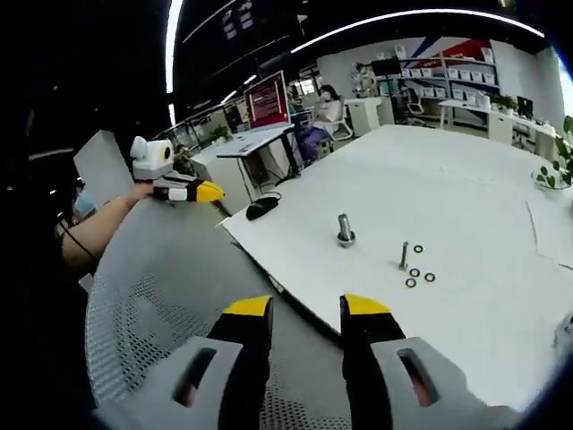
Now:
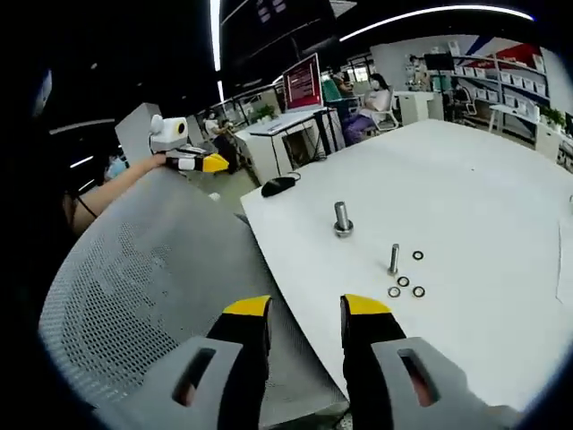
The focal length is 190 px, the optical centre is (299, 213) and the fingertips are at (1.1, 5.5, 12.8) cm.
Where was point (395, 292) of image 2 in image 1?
[411, 283]
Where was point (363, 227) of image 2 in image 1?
[365, 233]
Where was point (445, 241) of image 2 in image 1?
[438, 233]
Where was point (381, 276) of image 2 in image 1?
[394, 272]
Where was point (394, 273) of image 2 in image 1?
[405, 268]
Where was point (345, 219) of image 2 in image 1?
[347, 231]
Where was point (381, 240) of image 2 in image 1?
[384, 242]
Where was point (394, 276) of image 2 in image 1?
[405, 270]
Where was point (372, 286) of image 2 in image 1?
[386, 282]
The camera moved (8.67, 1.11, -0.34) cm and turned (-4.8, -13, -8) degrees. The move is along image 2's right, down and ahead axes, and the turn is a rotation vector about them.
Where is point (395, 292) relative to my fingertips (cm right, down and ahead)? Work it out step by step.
Match in image 1: (411, 283)
Lens distortion: too large to triangulate
Estimated depth ≈ 22.3 cm
Right of the camera ≈ 13.3 cm
Down from the camera ≈ 11.0 cm
From the fingertips = (right, down, depth) - fingertips = (13.3, 11.0, 22.3) - (1.1, 5.5, 12.8) = (12.2, 5.5, 9.5) cm
Between the fingers? no
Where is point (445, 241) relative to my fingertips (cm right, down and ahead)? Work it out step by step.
Match in image 1: (438, 233)
Lens distortion: too large to triangulate
Estimated depth ≈ 25.1 cm
Right of the camera ≈ 24.9 cm
Down from the camera ≈ 4.8 cm
From the fingertips = (right, down, depth) - fingertips = (24.9, 4.8, 25.1) - (1.1, 5.5, 12.8) = (23.8, -0.7, 12.3) cm
Between the fingers? no
